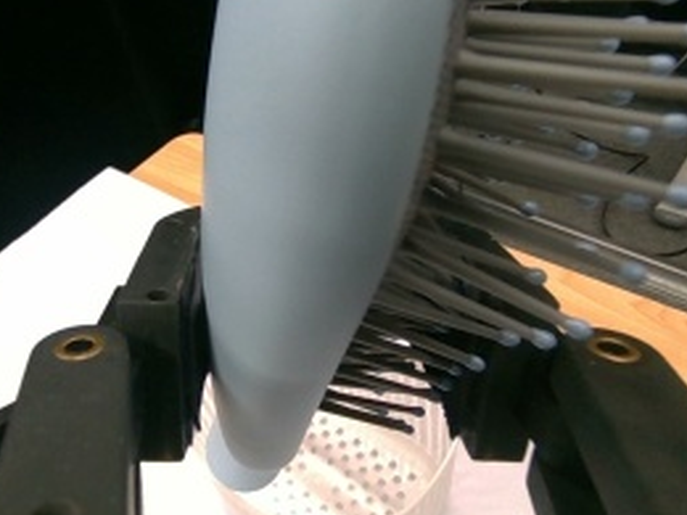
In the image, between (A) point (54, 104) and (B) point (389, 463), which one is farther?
(A) point (54, 104)

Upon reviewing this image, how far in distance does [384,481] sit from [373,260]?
0.282 metres

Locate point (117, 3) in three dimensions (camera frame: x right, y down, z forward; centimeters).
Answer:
(-47.9, -54.0, 115.0)

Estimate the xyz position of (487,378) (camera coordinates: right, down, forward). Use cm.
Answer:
(2.0, 1.7, 8.4)

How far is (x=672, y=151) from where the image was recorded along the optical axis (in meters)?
1.447

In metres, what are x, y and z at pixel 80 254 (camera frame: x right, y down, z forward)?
(-0.223, -0.002, 0.463)

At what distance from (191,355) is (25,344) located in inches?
15.42

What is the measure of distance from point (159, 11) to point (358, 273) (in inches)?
54.40

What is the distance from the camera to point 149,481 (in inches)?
12.85

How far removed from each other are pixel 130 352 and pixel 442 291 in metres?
0.040

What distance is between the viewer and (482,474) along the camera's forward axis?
1.035 ft

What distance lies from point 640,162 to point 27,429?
1.562m

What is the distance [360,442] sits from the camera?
329 mm

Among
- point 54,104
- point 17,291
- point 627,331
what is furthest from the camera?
point 54,104

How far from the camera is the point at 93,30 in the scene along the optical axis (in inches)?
44.31

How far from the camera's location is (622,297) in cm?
40.7

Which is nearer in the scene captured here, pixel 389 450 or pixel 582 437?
pixel 582 437

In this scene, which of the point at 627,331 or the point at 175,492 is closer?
the point at 175,492

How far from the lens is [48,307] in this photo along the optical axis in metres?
0.426

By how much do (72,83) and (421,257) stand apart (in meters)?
1.253

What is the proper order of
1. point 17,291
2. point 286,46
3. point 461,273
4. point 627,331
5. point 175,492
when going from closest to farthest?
point 286,46 < point 461,273 < point 175,492 < point 627,331 < point 17,291

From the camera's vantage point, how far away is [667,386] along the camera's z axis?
0.071 meters

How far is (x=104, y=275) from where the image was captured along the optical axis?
1.457ft
